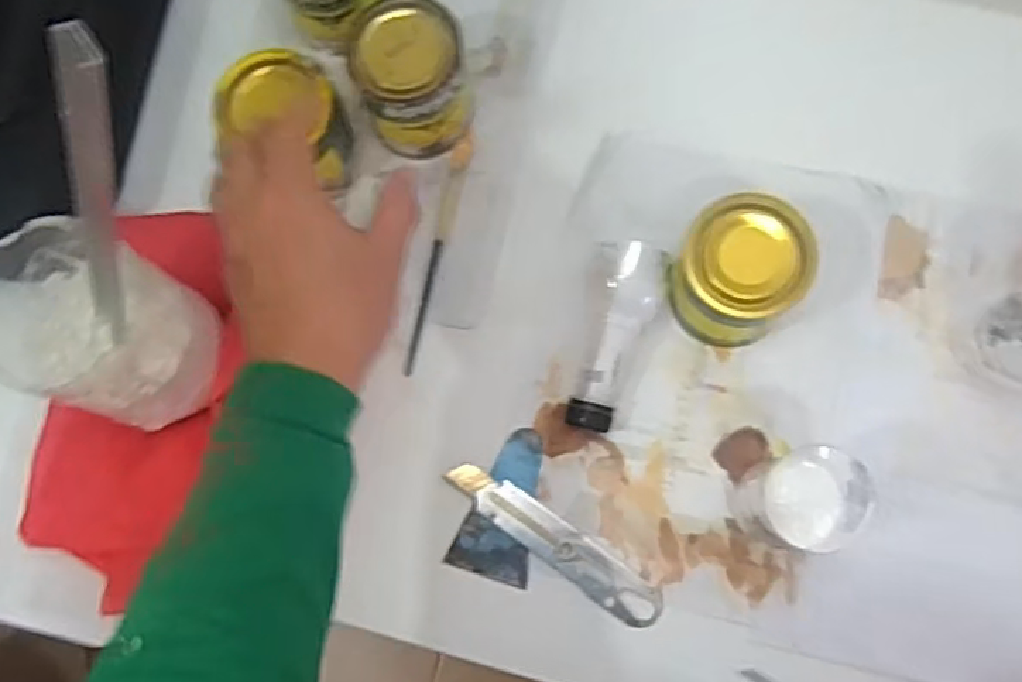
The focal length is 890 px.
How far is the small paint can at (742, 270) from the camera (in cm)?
54.1
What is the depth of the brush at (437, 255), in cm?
60.2
